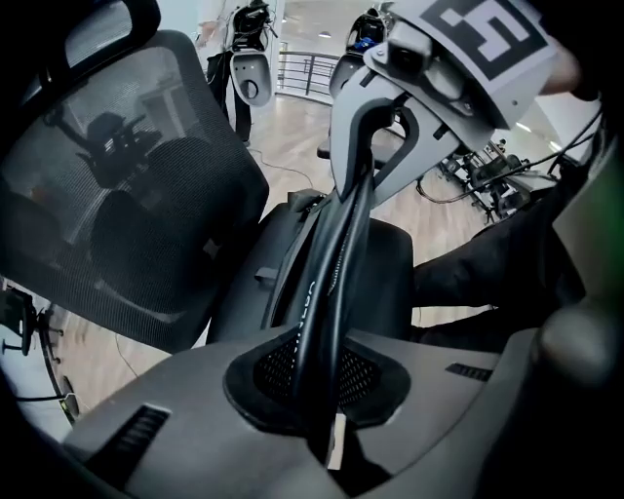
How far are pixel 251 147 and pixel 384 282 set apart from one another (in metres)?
1.676

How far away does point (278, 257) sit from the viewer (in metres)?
0.382

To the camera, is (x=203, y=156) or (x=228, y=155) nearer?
(x=203, y=156)

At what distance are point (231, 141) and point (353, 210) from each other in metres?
0.345

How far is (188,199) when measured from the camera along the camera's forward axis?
0.714ft

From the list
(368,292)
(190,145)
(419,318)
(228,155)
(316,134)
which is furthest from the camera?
(316,134)

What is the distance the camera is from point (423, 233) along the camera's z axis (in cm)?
112.1

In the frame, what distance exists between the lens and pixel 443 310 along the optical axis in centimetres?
82.8

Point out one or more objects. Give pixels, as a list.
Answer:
- mesh backrest [127,195]
- black strap [292,259]

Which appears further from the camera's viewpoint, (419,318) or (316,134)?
(316,134)

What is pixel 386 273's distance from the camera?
38.1 cm

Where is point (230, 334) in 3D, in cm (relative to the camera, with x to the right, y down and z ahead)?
(-19.4, 20.2, 29.7)

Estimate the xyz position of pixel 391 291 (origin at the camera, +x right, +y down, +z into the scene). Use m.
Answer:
(0.216, 0.113, 0.362)

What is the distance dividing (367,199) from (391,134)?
9.269 ft

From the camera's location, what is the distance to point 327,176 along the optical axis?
121.4 centimetres

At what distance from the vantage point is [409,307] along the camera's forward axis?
1.148ft

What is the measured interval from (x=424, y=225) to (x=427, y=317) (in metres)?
0.821

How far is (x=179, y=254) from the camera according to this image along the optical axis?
0.216 meters
